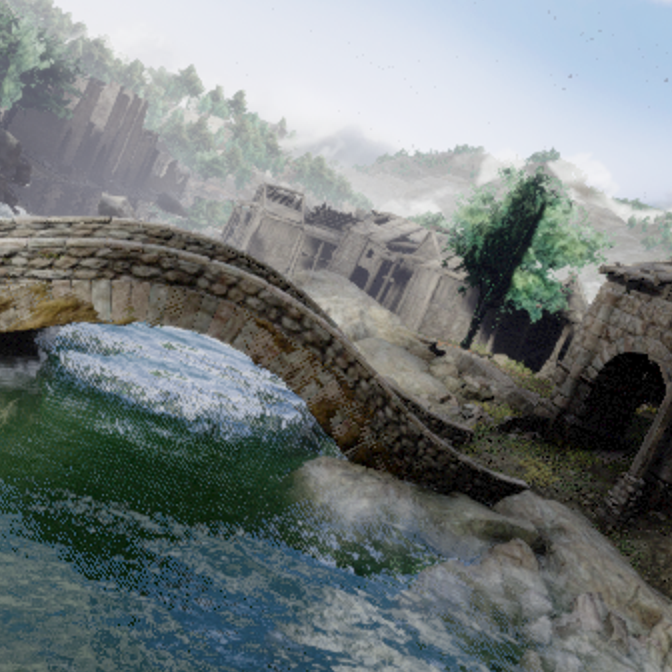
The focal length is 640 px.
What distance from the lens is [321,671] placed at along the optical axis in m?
11.1

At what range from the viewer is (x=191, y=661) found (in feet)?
34.9

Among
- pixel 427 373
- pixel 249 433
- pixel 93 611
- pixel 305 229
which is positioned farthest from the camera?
pixel 305 229

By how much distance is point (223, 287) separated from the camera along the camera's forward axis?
49.0 feet

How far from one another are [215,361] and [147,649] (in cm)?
1602

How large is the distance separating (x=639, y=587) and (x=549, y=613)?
2981mm

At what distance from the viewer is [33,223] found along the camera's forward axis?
17165 millimetres

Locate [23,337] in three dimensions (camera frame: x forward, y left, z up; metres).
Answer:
(15.59, 6.91, 0.07)

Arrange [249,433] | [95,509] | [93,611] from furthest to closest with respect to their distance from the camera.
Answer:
1. [249,433]
2. [95,509]
3. [93,611]

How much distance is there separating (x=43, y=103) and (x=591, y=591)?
6213 cm

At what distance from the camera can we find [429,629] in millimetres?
12902

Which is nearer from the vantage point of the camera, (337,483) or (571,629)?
(571,629)

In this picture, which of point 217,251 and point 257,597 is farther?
point 217,251

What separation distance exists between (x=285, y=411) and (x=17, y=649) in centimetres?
1197

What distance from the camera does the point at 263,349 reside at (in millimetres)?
15530

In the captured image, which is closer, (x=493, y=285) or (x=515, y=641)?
(x=515, y=641)

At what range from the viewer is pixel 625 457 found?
2304 centimetres

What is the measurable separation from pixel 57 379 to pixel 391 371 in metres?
14.9

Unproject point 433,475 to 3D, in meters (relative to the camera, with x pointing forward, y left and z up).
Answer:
(17.71, -2.76, -3.74)

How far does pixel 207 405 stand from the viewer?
2106 cm

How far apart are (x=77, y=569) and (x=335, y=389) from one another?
22.0 feet

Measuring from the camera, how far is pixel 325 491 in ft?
51.3

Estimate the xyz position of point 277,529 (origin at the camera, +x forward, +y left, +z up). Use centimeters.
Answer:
(1502, 119, -423)
